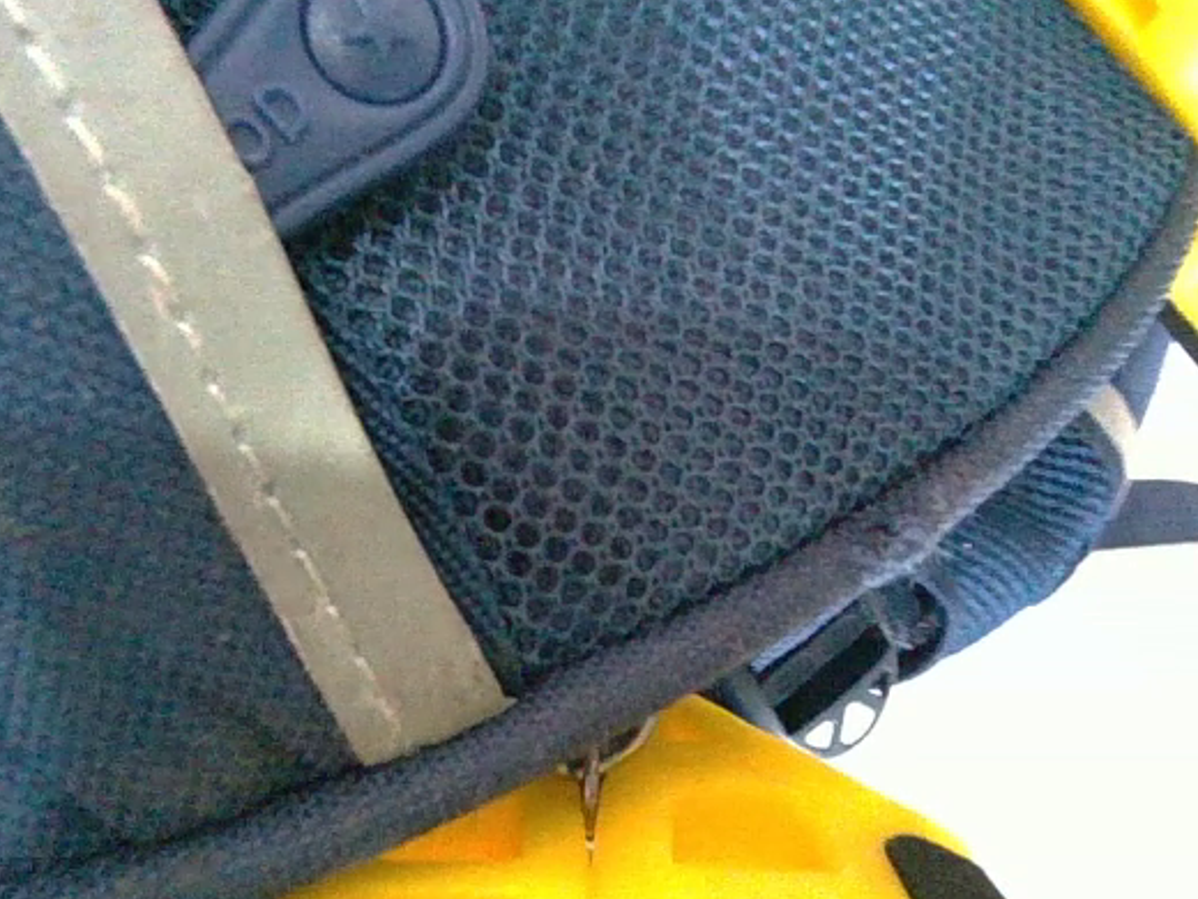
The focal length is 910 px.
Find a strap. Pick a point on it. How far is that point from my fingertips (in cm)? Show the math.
Where the fingertips would meet: at (591, 736), depth ≈ 9.5 cm
Strap: at (49, 10), depth ≈ 5.6 cm
Forward = object depth - fingertip depth = 5.6 - 9.5 = -3.9 cm
Right of the fingertips ≈ -3.5 cm
Down from the fingertips ≈ -5.8 cm
Straight-line distance = sqrt(forward^2 + right^2 + down^2) = sqrt((-3.9)^2 + (-3.5)^2 + (-5.8)^2) = 7.8 cm
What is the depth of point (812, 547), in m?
0.07
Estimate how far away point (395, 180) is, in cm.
6.4
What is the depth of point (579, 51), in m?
0.07
